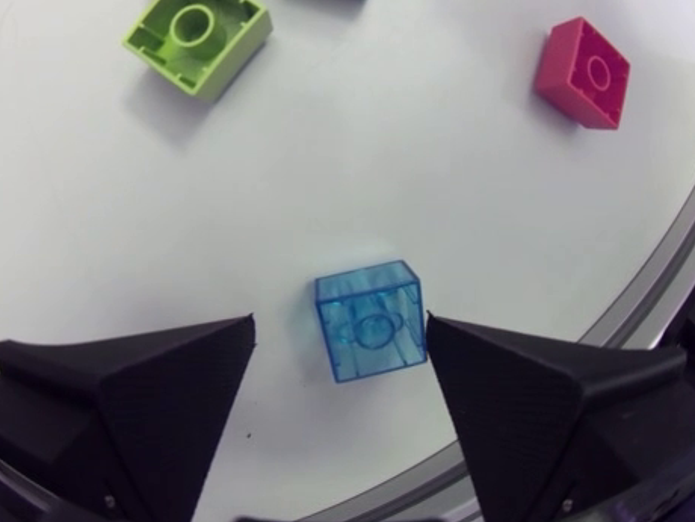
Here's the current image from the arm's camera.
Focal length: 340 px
Checking: how far is the table located at <476, 185> from the blue brick located at <369, 324>?
[a] 30 mm
[b] 62 mm
[c] 129 mm
[d] 15 mm
[b] 62 mm
Looking at this photo, what's the depth of the table located at <476, 185>?
[a] 116 mm
[b] 75 mm
[c] 276 mm
[d] 179 mm
[a] 116 mm
what is distance of the blue brick located at <369, 324> to the camera
[a] 69 mm
[b] 45 mm
[c] 29 mm
[d] 106 mm
[d] 106 mm
What's the distance between the spot at <389, 389> and the spot at <376, 114>?
[a] 110 mm
[b] 38 mm
[c] 65 mm
[a] 110 mm
